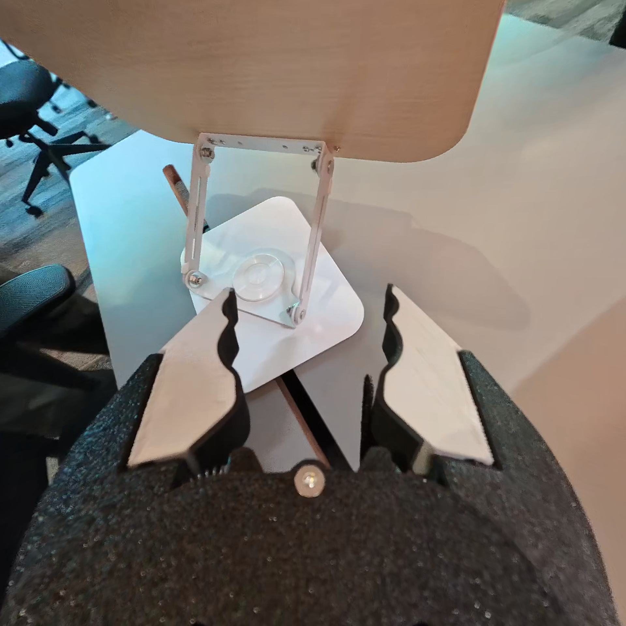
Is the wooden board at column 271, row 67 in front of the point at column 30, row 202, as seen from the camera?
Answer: Yes.
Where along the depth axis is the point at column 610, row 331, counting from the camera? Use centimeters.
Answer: 22
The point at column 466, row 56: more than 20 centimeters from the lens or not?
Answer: No.
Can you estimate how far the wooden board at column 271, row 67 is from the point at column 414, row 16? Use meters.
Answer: 0.09
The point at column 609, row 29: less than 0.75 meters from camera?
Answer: No.
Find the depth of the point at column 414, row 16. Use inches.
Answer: 4
